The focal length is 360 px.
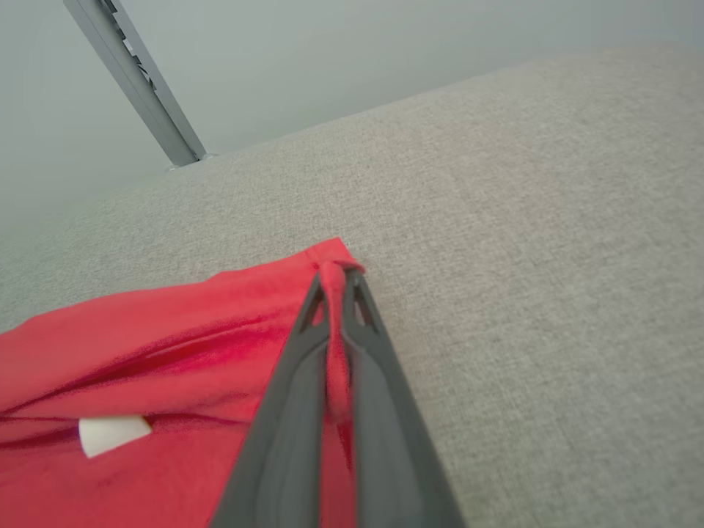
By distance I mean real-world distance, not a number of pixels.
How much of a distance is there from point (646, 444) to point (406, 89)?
1.872 ft

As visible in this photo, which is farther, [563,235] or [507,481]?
[563,235]

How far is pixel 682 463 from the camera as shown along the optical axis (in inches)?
3.95

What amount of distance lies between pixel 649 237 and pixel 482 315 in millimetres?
81

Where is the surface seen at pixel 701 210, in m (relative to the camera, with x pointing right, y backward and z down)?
(0.154, -0.155, -0.023)

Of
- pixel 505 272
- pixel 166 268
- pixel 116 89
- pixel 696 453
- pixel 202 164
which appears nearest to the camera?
pixel 696 453

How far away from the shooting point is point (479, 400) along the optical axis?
0.124m

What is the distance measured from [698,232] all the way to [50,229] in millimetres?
436

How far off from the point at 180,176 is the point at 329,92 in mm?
332

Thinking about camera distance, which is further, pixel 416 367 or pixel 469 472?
pixel 416 367

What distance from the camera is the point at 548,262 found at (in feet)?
0.507

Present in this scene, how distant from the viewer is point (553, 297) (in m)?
0.143

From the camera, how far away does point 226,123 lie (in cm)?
57.7

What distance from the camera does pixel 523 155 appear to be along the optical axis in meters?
0.208

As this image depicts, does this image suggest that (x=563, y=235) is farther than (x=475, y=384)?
Yes

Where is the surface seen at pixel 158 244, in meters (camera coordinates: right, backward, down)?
(-0.128, -0.233, -0.013)

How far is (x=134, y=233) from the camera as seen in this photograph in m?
0.251

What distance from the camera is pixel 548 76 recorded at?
274mm

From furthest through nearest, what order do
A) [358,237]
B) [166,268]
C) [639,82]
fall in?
[639,82], [166,268], [358,237]

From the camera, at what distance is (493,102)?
264mm

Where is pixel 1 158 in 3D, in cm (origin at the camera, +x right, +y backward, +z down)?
(-57.8, -55.0, -17.5)

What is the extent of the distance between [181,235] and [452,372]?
7.50 inches

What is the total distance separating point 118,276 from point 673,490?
0.889 ft
